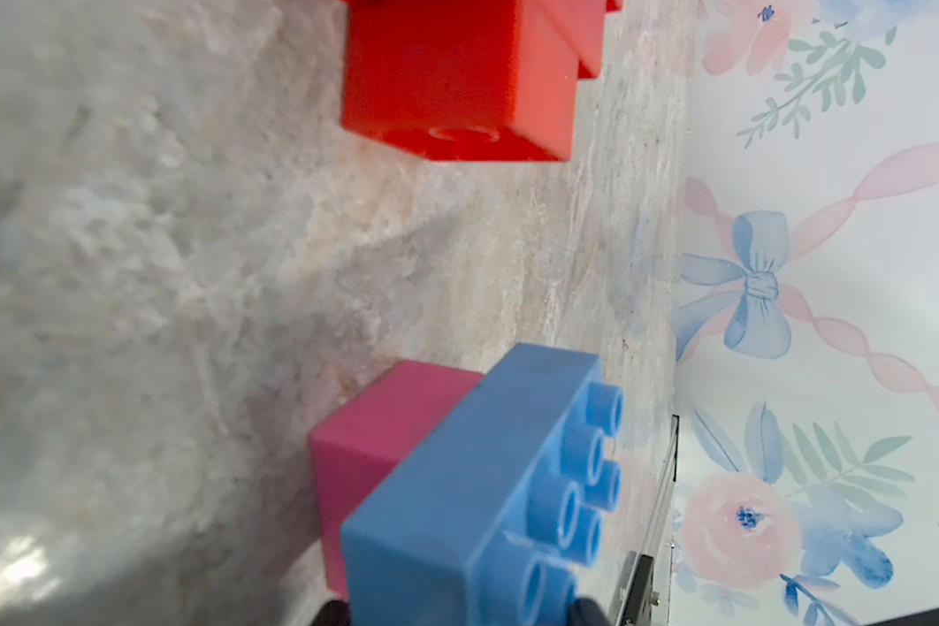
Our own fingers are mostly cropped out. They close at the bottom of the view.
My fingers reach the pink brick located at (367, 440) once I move 15 mm left, 24 mm up and 12 mm forward.
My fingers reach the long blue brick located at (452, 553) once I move 1 mm left, 28 mm up and 11 mm back.
